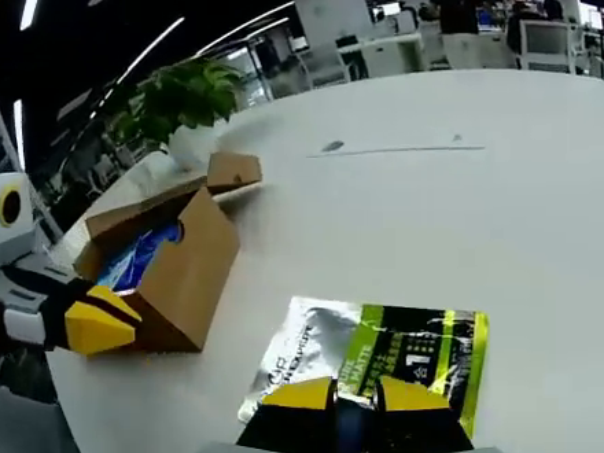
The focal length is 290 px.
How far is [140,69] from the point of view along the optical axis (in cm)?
496.7

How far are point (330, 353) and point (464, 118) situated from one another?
446mm

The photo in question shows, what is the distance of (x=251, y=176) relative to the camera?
1.386ft

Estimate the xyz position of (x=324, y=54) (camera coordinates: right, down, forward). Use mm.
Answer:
(178, -1964, 2892)

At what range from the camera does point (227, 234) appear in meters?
0.337

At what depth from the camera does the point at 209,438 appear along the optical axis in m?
0.173

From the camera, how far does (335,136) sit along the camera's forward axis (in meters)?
0.540

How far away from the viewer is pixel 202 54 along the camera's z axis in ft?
16.915

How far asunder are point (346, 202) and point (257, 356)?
205 mm

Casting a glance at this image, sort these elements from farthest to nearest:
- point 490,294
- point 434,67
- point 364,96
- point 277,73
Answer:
point 277,73
point 434,67
point 364,96
point 490,294

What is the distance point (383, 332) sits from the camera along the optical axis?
19.1 centimetres

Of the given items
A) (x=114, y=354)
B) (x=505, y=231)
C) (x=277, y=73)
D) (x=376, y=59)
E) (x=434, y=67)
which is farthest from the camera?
(x=277, y=73)

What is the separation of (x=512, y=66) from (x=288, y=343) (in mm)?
3009

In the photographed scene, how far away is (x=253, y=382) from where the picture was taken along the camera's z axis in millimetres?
201

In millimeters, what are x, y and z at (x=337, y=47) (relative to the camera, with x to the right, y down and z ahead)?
(305, -2012, 2797)

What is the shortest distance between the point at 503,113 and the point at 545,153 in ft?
0.561

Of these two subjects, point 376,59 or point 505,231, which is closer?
point 505,231

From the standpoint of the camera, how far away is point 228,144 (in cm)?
82.8

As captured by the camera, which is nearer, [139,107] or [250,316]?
[250,316]

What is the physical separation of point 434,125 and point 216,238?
38.5cm

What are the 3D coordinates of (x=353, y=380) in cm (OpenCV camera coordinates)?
(3.1, 10.2, 17.0)

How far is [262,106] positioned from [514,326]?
1.240 metres

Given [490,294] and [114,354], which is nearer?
[490,294]
